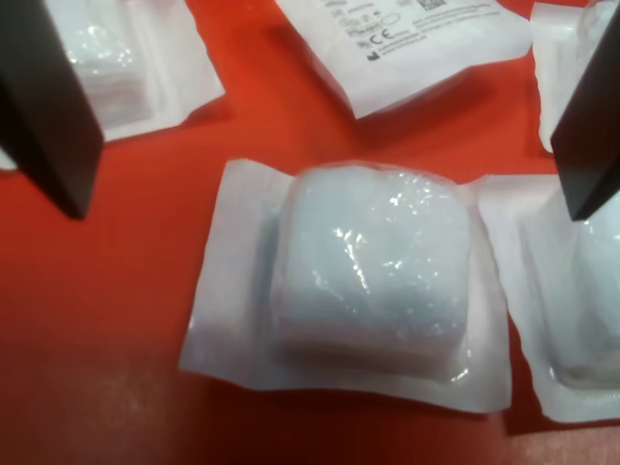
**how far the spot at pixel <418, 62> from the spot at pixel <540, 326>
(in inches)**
They're about 3.4 inches apart.

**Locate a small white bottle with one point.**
This image doesn't seem to have a small white bottle in it.

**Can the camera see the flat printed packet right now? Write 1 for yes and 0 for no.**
1

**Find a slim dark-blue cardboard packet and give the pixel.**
I don't see any slim dark-blue cardboard packet in this image.

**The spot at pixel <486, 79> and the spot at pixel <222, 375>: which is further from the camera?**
That would be the spot at pixel <486, 79>.

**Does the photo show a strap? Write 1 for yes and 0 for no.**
0

